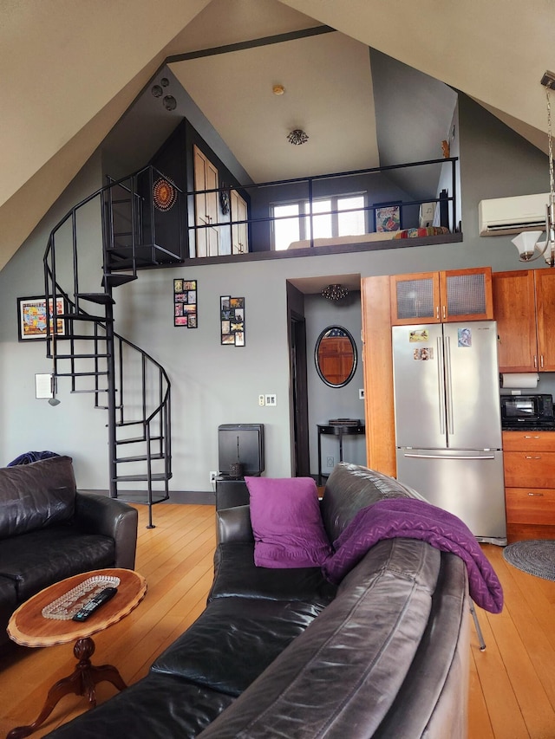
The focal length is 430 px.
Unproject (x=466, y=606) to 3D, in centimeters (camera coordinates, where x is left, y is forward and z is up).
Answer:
(-45, 104, -57)

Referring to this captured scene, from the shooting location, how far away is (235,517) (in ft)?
8.48

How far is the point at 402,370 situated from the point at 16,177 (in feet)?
12.8

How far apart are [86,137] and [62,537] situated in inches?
179

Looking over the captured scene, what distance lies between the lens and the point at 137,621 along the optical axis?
8.37 ft

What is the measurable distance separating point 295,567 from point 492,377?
246 cm

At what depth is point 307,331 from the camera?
6.05 metres

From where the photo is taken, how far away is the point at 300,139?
6363mm

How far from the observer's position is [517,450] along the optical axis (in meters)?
3.73

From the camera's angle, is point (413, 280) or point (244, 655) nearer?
point (244, 655)

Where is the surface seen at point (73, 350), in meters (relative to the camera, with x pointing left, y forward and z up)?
(2.21, 4.71, 0.21)

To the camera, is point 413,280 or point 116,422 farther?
point 116,422

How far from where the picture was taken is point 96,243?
5254mm

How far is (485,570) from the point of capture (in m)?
1.32

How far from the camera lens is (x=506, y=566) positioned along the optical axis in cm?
321

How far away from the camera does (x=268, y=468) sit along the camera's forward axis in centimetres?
487

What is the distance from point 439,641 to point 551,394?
4152mm

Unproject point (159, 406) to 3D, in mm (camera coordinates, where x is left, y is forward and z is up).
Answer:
(1250, 4625, -397)

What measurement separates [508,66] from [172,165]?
4.30 meters

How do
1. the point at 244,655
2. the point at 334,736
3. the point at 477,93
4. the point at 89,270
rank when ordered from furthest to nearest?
the point at 89,270
the point at 477,93
the point at 244,655
the point at 334,736

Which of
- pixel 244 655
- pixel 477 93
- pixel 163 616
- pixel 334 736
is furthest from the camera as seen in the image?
pixel 477 93

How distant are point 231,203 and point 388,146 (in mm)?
2614
